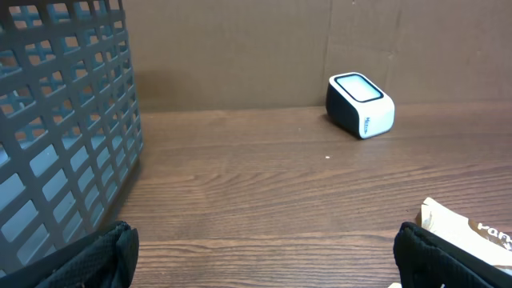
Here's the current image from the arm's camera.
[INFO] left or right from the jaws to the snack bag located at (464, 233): Right.
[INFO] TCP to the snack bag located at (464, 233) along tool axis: 0.12 m.
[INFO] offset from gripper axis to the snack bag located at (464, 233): Right 0.21 m, down 0.12 m.
